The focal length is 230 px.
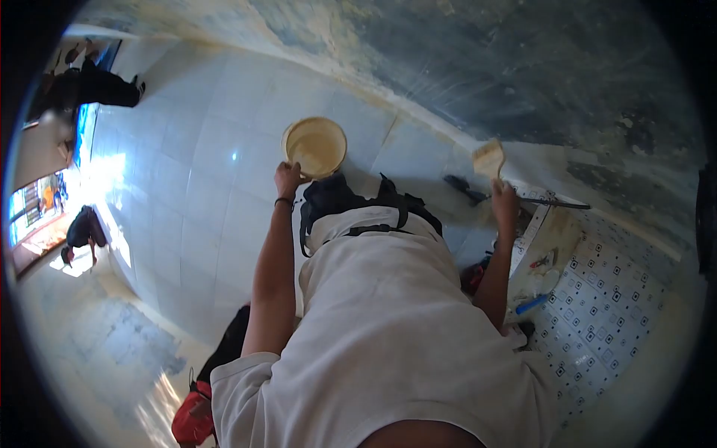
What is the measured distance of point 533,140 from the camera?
57.9 centimetres

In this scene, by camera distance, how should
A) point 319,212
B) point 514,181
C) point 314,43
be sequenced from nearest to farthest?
point 319,212, point 314,43, point 514,181

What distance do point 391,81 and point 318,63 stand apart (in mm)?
432

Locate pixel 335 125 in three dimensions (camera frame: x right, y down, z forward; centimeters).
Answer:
(-8.4, -28.5, 63.2)

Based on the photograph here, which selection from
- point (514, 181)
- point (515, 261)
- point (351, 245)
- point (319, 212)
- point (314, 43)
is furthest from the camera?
point (514, 181)

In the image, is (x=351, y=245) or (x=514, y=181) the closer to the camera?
(x=351, y=245)

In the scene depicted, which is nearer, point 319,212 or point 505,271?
point 505,271

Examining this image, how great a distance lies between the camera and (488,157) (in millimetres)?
532

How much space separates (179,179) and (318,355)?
1.749 m

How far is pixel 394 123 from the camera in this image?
1.231m

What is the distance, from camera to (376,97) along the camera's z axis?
45.19 inches

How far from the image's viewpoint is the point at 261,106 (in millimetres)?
1171

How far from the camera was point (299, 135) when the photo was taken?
29.15 inches

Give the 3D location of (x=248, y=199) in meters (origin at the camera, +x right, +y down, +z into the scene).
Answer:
(-0.758, -0.150, 1.378)

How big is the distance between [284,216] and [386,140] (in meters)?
0.950

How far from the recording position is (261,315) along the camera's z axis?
0.303 meters

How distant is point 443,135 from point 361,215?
102.9 centimetres

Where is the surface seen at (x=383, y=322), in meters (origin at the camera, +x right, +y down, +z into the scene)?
(0.020, 0.102, 0.216)

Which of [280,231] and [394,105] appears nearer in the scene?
[280,231]

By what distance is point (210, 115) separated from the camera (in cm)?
113.9

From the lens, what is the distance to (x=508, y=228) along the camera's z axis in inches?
16.17

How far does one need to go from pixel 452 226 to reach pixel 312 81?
4.198 feet

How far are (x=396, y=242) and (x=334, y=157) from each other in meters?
0.498
